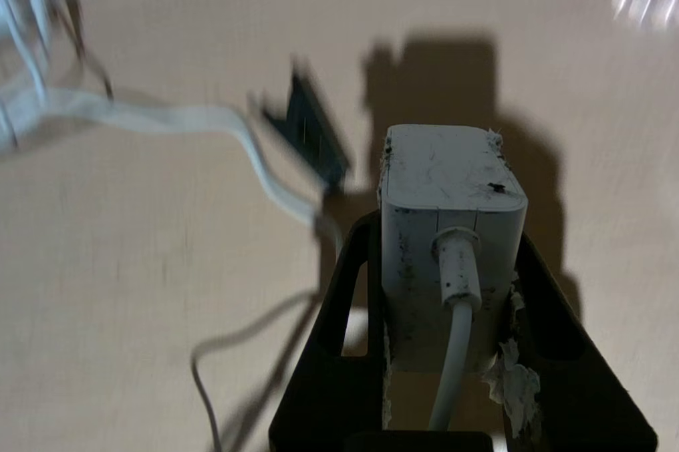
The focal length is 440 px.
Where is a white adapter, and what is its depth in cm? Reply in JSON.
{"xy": [452, 192], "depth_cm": 9.0}
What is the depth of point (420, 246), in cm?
9.1
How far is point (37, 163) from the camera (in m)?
0.238
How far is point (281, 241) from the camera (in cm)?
22.2
